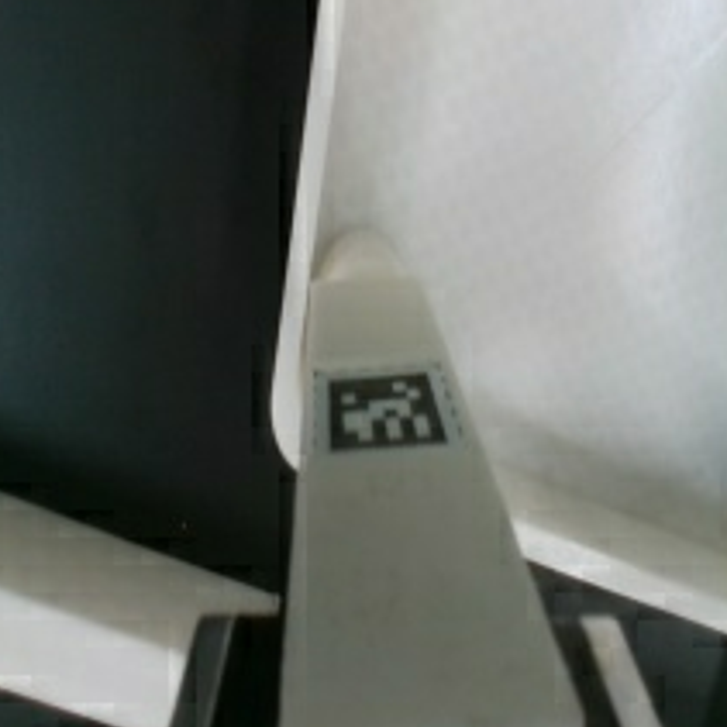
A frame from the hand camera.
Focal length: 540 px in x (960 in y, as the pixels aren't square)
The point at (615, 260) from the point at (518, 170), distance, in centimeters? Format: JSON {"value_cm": 4.0}
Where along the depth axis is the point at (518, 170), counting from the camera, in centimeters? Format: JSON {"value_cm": 18.2}
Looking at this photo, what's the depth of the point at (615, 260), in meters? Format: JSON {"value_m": 0.190}
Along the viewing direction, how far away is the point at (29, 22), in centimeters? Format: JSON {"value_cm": 16.6}
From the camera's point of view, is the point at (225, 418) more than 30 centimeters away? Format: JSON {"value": false}
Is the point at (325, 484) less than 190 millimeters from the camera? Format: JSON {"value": true}
